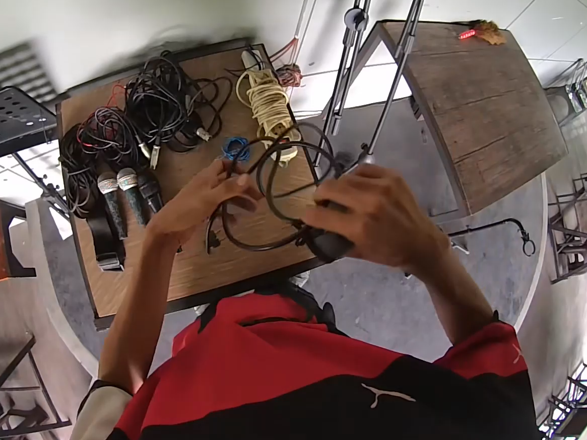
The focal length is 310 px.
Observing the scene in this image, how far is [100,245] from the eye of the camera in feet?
1.96

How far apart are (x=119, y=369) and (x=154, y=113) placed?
0.57 meters

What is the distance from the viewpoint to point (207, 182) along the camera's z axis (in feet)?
1.23

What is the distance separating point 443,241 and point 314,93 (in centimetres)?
121.3

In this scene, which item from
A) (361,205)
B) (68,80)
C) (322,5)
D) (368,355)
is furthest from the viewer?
(322,5)

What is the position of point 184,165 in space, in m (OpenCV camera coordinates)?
(-0.251, -0.125, 0.677)

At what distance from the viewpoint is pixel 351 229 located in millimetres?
261

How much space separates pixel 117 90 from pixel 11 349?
1.75 metres

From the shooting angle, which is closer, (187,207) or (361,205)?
(361,205)

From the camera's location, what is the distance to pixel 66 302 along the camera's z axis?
1.14 meters

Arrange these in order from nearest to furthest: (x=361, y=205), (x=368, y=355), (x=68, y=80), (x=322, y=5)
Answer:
1. (x=361, y=205)
2. (x=368, y=355)
3. (x=68, y=80)
4. (x=322, y=5)

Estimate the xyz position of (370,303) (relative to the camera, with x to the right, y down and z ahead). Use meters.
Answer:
(0.393, 0.416, 1.483)

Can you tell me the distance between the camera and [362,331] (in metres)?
1.50

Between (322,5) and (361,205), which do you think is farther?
(322,5)

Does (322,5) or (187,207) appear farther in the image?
(322,5)

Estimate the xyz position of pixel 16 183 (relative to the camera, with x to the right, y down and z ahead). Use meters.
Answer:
(-1.341, -0.159, 1.054)

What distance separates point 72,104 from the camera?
62.2 cm

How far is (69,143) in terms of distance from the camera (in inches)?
23.91

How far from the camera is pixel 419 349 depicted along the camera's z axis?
1628mm

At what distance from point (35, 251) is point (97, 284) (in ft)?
3.21

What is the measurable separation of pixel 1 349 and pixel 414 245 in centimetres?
221.6

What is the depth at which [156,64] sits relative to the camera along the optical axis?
64.5cm

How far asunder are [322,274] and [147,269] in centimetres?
120.4
